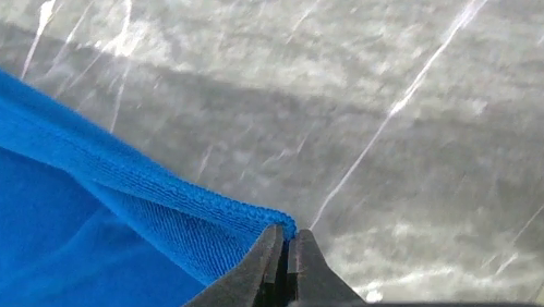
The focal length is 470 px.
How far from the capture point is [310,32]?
281mm

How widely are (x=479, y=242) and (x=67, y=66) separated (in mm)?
271

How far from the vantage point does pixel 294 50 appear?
0.281 meters

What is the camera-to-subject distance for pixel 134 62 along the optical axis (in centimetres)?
30.4

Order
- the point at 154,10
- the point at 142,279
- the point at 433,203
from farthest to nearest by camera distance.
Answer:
1. the point at 154,10
2. the point at 142,279
3. the point at 433,203

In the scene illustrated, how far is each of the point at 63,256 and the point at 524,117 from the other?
0.278 metres

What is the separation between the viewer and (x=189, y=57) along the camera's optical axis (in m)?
0.296

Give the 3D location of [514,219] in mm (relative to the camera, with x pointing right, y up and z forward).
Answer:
(129, -35, 241)

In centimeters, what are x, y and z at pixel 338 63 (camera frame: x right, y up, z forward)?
(3.9, 5.2, 27.4)

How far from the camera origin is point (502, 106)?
0.250m

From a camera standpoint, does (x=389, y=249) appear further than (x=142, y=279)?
No

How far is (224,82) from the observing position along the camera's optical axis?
289 millimetres

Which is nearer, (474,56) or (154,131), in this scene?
(474,56)

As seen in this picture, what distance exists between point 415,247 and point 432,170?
0.142 feet

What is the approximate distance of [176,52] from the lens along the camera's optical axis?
29.8 cm

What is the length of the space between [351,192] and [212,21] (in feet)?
0.440

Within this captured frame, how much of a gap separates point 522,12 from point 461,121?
6.9 cm

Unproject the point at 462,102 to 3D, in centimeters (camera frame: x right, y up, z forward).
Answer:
(10.5, 2.8, 25.5)

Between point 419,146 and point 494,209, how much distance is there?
0.052 metres

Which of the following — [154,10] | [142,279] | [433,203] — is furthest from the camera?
[154,10]

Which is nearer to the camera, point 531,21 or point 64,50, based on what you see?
point 531,21

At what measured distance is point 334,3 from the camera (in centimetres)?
28.0

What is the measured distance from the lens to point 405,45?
0.877 feet
